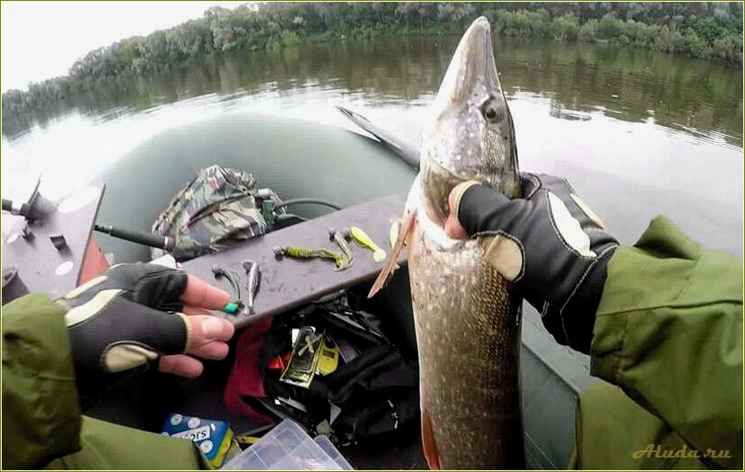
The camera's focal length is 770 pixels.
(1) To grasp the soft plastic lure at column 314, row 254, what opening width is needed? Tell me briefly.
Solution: 0.016 meters or so.
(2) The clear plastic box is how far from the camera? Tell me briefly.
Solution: 1.107 meters or so.
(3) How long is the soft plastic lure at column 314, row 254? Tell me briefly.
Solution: Probably 0.122 meters.
